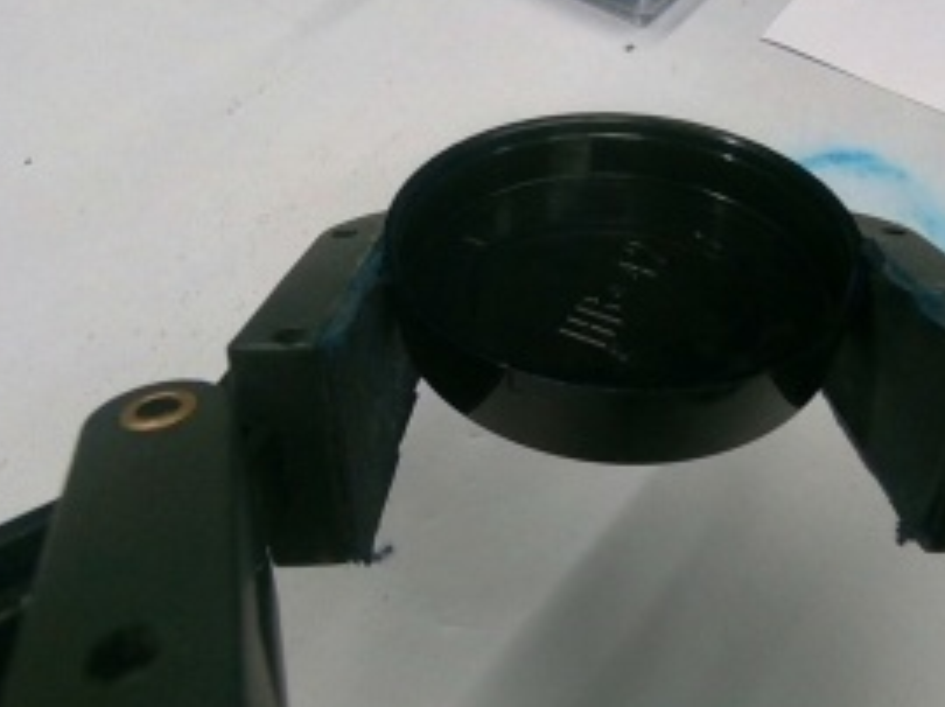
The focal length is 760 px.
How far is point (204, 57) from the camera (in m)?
0.223
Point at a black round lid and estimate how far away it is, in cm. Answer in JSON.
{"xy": [621, 278], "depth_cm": 11.4}
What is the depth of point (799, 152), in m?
0.187
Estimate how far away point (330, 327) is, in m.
0.077
